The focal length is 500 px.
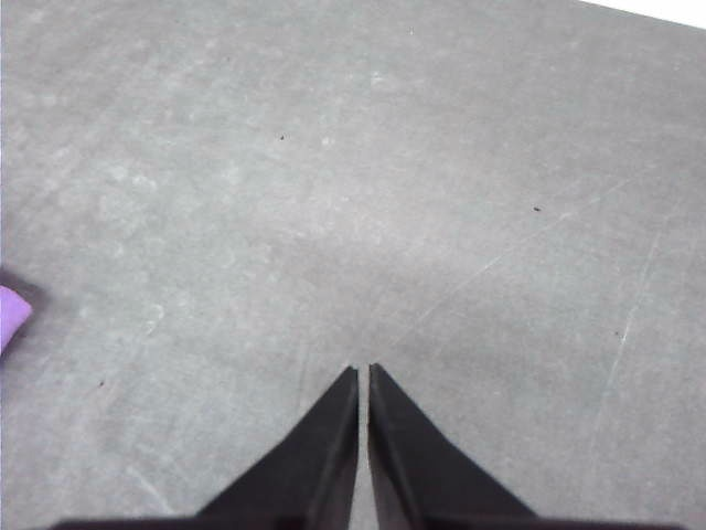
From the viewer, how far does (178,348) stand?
0.345 meters

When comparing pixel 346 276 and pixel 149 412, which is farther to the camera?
pixel 346 276

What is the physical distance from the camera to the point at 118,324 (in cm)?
35.2

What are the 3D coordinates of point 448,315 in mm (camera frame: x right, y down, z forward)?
(63, 38, 364)

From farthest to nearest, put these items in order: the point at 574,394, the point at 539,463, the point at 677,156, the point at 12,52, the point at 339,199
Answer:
the point at 12,52
the point at 677,156
the point at 339,199
the point at 574,394
the point at 539,463

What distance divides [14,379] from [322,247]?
0.739ft

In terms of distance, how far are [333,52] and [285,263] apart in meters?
0.239

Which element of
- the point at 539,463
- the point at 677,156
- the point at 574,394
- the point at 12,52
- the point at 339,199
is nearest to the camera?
the point at 539,463

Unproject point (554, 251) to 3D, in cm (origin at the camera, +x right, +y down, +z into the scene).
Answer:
(15.1, -1.0, 39.3)

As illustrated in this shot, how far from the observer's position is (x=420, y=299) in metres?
0.369

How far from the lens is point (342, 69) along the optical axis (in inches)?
19.02

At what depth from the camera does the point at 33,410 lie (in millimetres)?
322

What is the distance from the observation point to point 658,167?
43.8 centimetres

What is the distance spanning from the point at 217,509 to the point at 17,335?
13.88 inches

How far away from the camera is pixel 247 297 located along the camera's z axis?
365 millimetres

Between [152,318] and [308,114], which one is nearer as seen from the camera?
[152,318]

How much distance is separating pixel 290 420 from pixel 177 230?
0.569 ft

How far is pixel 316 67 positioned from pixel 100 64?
203 mm

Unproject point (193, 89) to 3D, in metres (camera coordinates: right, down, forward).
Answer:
(-0.156, -0.160, 0.462)

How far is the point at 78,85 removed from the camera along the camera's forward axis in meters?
0.460

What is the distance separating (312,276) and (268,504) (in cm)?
30.8

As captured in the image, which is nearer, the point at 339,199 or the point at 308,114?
the point at 339,199

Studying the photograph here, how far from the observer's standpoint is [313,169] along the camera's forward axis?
1.392ft
